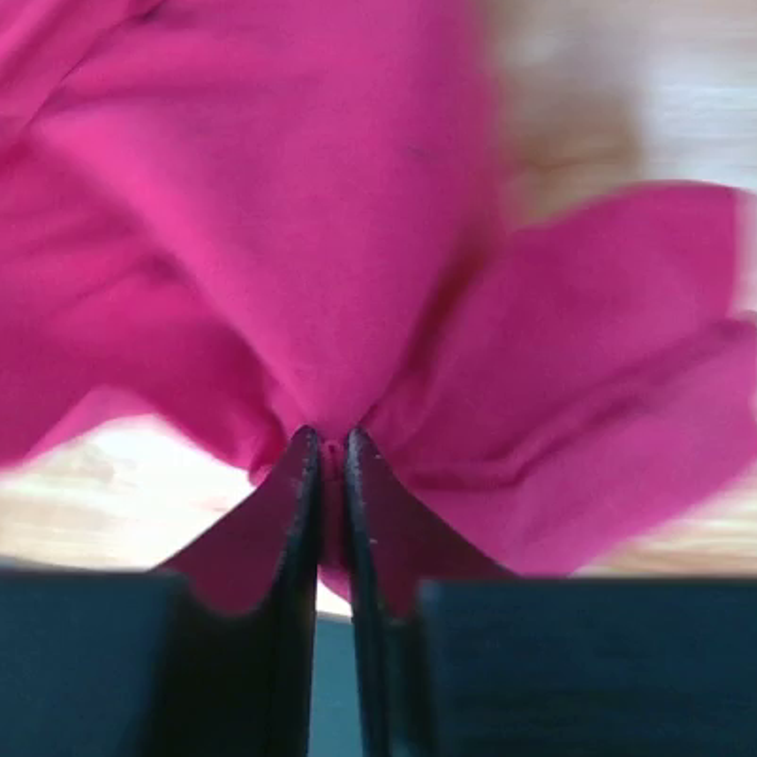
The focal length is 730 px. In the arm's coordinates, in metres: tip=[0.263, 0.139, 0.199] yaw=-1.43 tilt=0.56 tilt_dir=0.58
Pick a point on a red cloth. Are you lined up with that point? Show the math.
Red cloth: at (102, 155)
Going straight down, the gripper lands at: (445, 241)
Error right in the picture ≈ -0.125 m
Error up in the picture ≈ 0.040 m
Picture right, in the arm's axes = (cos(yaw), sin(yaw)) = (cos(-1.43), sin(-1.43)) = (0.140, -0.990)
Picture up, in the arm's axes = (-sin(yaw), cos(yaw)) = (0.990, 0.140)
Move = error right × picture right + error up × picture up = -0.125 × (0.140, -0.990) + 0.040 × (0.990, 0.140) = (0.022, 0.129) m
Goal = tip + move = (0.263, 0.139) + (0.022, 0.129) = (0.285, 0.268) m
Distance to move = √(0.022² + 0.129²) = 0.131 m
Lined up (within 0.02 m)? 0.131 ≥ 0.02, so no
